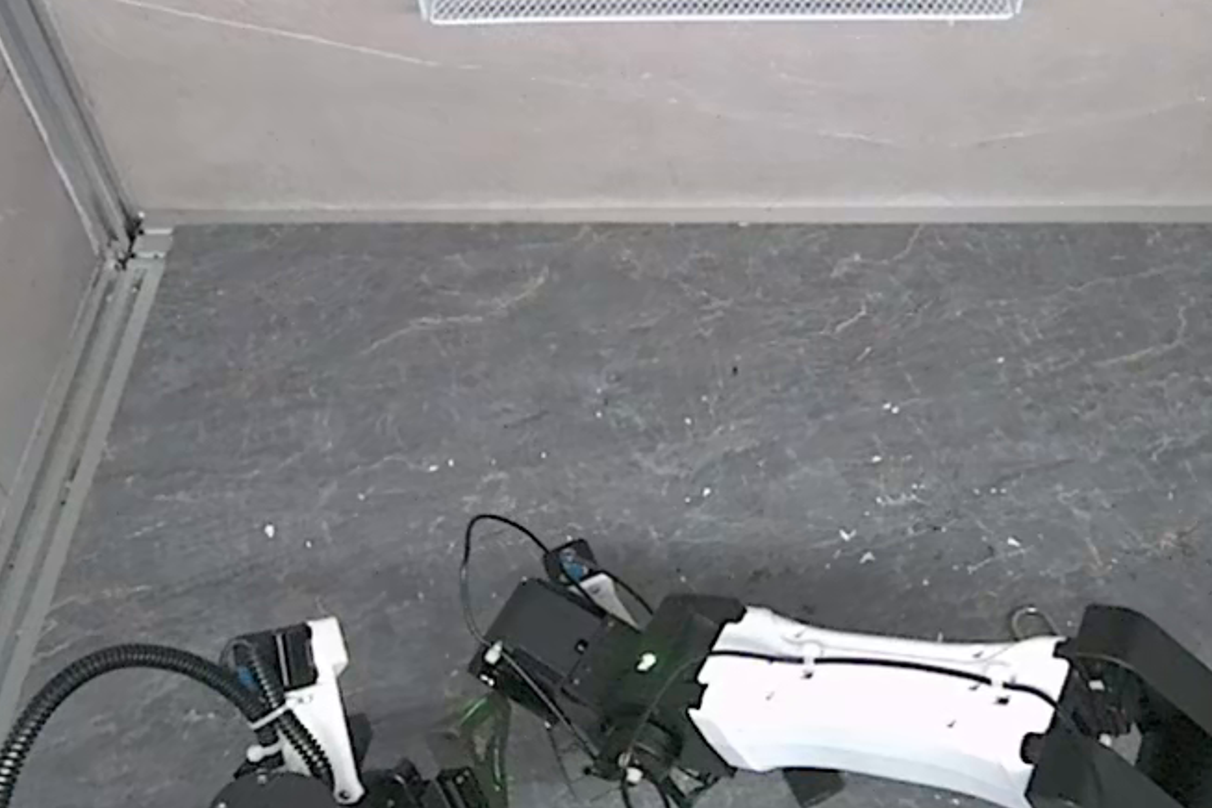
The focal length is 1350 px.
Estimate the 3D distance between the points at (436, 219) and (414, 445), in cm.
25.4
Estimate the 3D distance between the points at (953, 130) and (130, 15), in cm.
69.9
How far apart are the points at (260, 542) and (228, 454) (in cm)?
8.2
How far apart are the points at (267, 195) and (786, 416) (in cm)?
53.7
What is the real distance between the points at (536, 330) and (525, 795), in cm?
40.5
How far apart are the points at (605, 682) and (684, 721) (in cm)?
8.3
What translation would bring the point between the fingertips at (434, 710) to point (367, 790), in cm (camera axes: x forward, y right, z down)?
-10.7, -1.2, 0.9
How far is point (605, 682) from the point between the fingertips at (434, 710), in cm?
12.7
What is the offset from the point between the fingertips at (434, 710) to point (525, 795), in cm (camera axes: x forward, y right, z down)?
12.4, 3.6, 9.1
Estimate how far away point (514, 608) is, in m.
0.71
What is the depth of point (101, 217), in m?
1.23
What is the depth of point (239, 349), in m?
1.14
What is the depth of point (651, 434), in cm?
107.8
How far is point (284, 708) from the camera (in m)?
0.64
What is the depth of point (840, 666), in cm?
60.2
